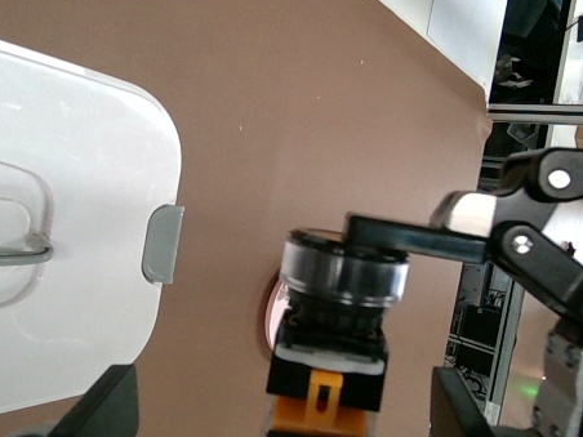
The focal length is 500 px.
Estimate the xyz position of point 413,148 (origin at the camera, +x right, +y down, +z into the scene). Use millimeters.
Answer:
(249, -142, 1006)

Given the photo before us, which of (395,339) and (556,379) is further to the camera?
(395,339)

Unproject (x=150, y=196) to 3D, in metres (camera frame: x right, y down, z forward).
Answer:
(-0.110, -0.017, 0.396)

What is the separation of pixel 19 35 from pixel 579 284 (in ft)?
1.556

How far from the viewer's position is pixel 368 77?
0.850 metres

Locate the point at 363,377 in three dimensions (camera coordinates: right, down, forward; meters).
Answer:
(0.028, 0.061, 0.192)

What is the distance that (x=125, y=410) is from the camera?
147 mm

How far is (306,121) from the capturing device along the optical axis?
750mm

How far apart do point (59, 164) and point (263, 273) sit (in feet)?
1.393

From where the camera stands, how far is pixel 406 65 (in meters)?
0.939

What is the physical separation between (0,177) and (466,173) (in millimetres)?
1101

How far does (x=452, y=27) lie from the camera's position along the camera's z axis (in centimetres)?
105.9

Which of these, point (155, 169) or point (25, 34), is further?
point (25, 34)

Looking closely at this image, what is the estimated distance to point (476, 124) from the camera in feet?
4.022

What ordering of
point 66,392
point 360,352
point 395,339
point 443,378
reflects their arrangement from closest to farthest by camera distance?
point 443,378, point 360,352, point 66,392, point 395,339

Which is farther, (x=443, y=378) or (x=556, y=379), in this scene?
(x=556, y=379)

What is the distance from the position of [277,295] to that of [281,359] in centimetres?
55.7

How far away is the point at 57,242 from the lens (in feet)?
1.141

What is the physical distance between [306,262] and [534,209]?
3.78 inches

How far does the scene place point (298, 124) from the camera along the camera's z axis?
738 mm

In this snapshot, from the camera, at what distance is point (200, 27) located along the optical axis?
58.3 cm

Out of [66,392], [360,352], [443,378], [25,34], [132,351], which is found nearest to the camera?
[443,378]

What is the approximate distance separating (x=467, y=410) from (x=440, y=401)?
0.015 meters
